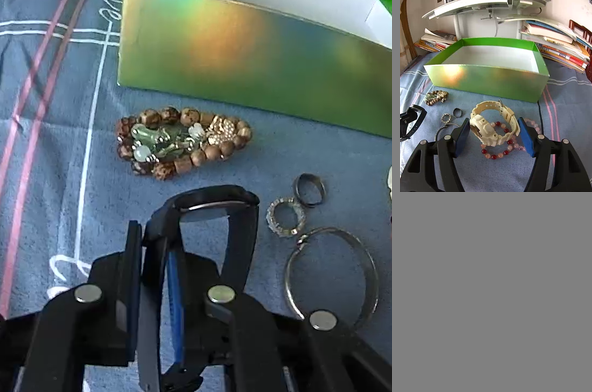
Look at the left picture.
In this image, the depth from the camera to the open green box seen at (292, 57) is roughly 17.3 centimeters.
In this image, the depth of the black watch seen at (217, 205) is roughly 11.7 centimeters.
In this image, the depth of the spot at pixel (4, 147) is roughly 16.0 centimeters.
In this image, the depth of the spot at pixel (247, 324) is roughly 7.3 centimeters.
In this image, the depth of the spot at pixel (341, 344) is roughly 6.6 centimeters.
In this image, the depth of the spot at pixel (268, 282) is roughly 16.0 centimeters.
